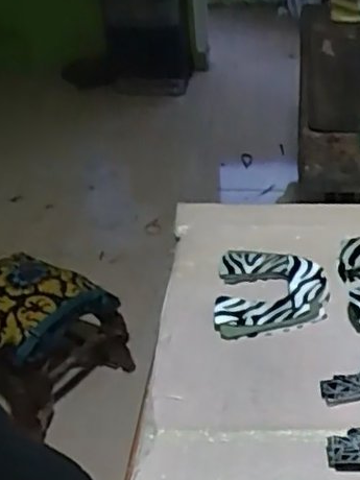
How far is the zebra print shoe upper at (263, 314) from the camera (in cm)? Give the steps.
Opposite edges: (215, 299), (328, 299)
Physical size ≈ 15.1 cm
Apparent size = 328 - 215 = 113 px
Focal length ≈ 650 px
Distance = focal length × physical size / apparent size = 650 × 15.1 / 113 = 86.9 cm
